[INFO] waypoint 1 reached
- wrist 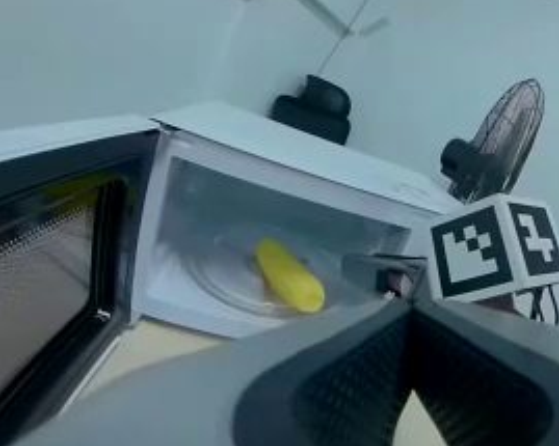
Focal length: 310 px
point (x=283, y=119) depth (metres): 1.48
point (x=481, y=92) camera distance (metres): 1.26
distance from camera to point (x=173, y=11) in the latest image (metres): 1.02
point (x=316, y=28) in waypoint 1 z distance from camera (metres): 1.41
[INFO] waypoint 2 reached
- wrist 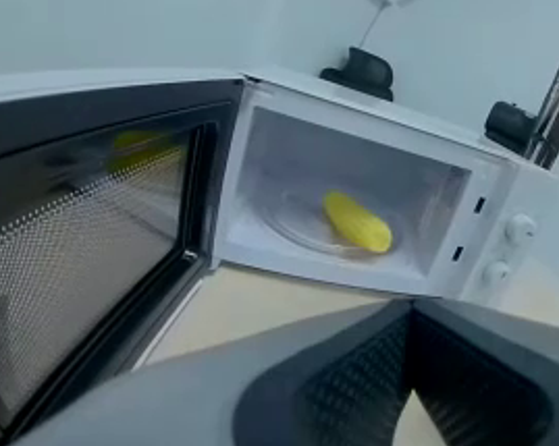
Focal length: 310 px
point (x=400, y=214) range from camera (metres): 0.59
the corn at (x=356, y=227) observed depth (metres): 0.44
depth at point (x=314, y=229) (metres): 0.50
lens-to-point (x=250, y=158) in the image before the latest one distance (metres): 0.33
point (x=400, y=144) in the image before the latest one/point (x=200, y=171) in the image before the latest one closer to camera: point (x=200, y=171) in the image before the latest one
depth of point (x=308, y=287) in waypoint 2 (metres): 0.46
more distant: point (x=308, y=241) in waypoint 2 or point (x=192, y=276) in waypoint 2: point (x=308, y=241) in waypoint 2
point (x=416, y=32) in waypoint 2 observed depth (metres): 1.41
